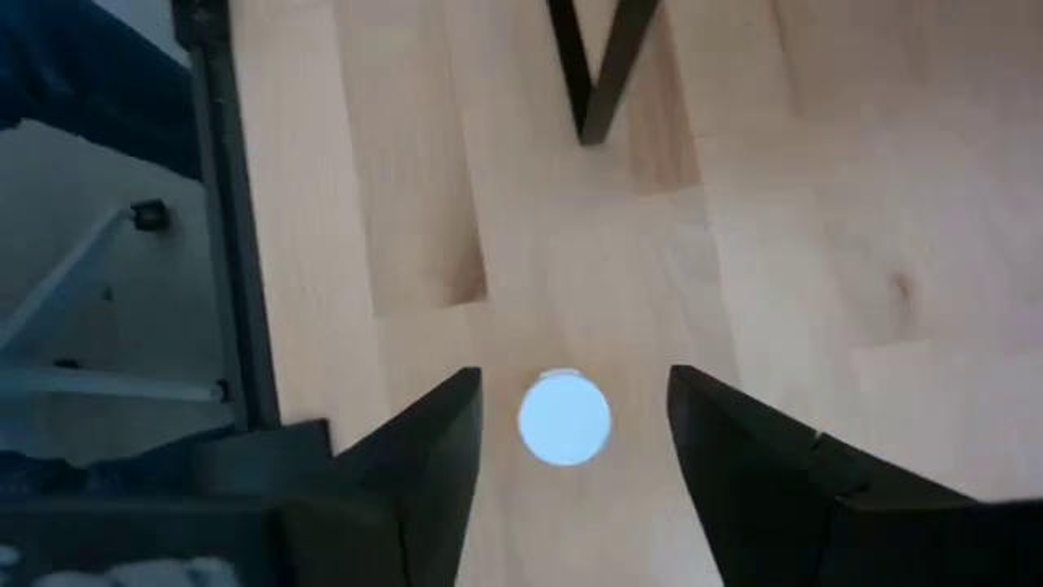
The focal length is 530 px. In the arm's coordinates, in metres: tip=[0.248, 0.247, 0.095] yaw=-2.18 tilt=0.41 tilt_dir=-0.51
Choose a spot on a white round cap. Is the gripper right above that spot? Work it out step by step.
White round cap: pixel (563, 414)
Going straight down, the gripper lands at: (569, 370)
Offset right in the picture ≈ -0.001 m
Offset up in the picture ≈ -0.012 m
Picture right, in the arm's axes = (cos(yaw), sin(yaw)) = (cos(-2.18), sin(-2.18)) = (-0.572, -0.820)
Picture up, in the arm's axes = (-sin(yaw), cos(yaw)) = (0.820, -0.572)
Move = offset right × picture right + offset up × picture up = -0.001 × (-0.572, -0.820) + (-0.012) × (0.820, -0.572) = (-0.009, 0.008) m
Goal = tip + move = (0.248, 0.247) + (-0.009, 0.008) = (0.239, 0.255) m
Length of the move = √((-0.009)² + 0.008²) = 0.012 m
Lined up (within 0.02 m)? 0.012 < 0.02, so yes
